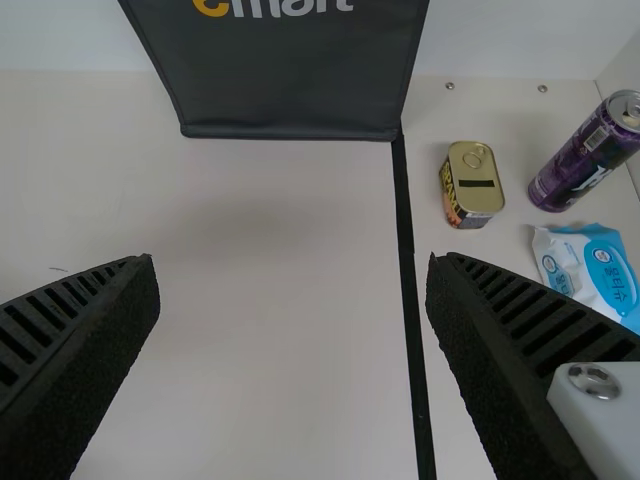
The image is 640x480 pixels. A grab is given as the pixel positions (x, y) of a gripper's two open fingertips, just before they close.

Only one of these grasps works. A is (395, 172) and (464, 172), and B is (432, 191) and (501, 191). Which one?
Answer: B

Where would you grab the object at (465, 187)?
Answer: [[438, 207], [503, 213]]

